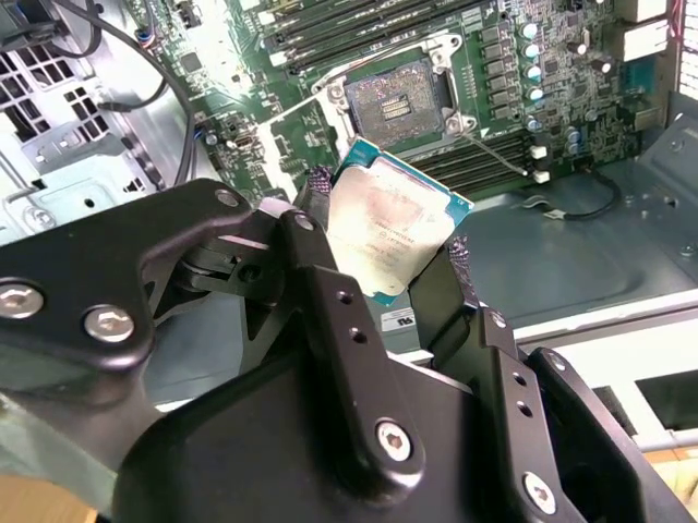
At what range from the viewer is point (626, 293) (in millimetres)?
225

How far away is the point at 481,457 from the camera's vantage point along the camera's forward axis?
7.5cm

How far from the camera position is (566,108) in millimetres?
297

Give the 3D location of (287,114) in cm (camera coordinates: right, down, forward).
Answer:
(-4.2, -10.2, 30.5)

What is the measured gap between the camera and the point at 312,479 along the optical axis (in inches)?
2.31

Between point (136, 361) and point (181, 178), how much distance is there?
0.792 feet

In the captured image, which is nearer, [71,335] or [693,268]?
[71,335]

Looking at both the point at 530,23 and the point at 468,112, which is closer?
the point at 530,23

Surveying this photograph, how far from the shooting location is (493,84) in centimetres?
28.5

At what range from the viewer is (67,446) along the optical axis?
0.190ft

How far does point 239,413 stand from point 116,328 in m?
0.022

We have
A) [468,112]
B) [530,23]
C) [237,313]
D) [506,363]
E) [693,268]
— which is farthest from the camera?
[237,313]

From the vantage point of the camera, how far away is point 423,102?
0.297m

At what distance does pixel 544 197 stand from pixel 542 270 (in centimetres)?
8.0

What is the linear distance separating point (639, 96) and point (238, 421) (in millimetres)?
332

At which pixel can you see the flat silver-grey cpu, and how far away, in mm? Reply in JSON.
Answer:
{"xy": [398, 234], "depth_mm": 144}

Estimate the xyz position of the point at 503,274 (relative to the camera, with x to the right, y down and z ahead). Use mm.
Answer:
(98, 9, 270)

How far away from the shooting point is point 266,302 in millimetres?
117
